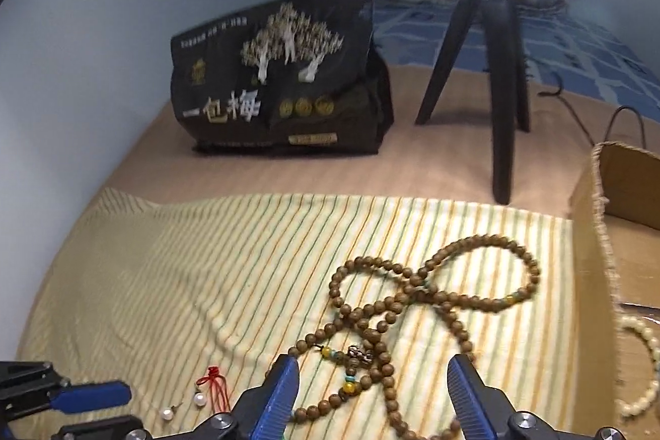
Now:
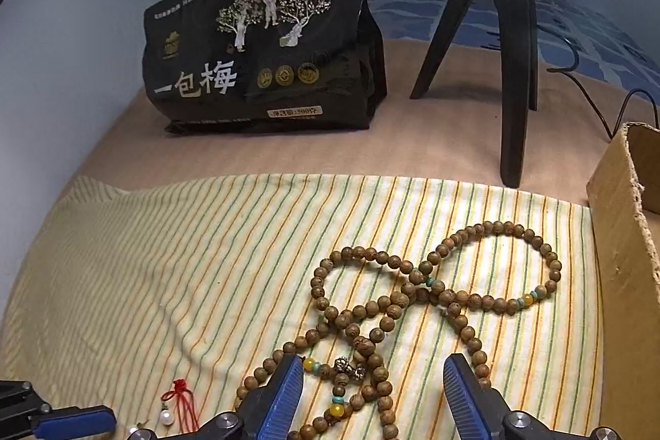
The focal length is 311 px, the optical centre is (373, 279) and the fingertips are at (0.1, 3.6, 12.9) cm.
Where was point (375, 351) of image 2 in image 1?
[381, 340]
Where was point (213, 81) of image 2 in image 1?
[239, 109]
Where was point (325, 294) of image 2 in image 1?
[341, 294]
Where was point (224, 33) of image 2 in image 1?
[248, 66]
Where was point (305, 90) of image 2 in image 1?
[322, 119]
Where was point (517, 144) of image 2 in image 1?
[505, 166]
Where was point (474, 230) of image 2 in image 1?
[465, 242]
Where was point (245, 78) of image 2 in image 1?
[268, 107]
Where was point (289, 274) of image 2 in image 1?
[311, 279]
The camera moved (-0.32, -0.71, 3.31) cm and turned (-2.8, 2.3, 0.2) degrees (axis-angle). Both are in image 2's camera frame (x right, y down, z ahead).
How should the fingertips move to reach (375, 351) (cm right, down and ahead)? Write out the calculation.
Match in image 1: (381, 340)
Lens distortion: small
Corrected for the turn = (381, 340) rotated by (2.8, -2.3, -0.2) degrees = (369, 324)
Disparity in y = 324 - 351 = -27 px
Pixels from centre = 324 - 279 = 45 px
Depth = (focal length * move down - pixels from centre * move ahead) / disparity = (311 * (-0.71) - 45 * 3.31) / (-27) = (-220.81 - 148.95) / (-27) = -369.76 / (-27) = 13.7 cm
Right of the camera = (x - centre x) * depth / focal length = (375 - 373) * 13.7 / 311 = 0.1 cm
Down from the camera = (y - centre y) * depth / focal length = (351 - 279) * 13.7 / 311 = 3.2 cm
Offset = (right, down, depth) - fingertips = (0.1, 3.2, 13.7) - (0.1, 3.6, 12.9) = (0.0, -0.4, 0.8) cm
Would closing now pinch that exact spot? maybe
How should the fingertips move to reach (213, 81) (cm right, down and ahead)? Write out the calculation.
Match in image 1: (239, 109)
Lens distortion: too large to triangulate
Depth by eye ~ 19.4 cm
Right of the camera ~ -13.3 cm
Down from the camera ~ -16.5 cm
Offset = (right, down, depth) - fingertips = (-13.3, -16.5, 19.4) - (0.1, 3.6, 12.9) = (-13.4, -20.1, 6.5) cm
Would closing now pinch that exact spot? no
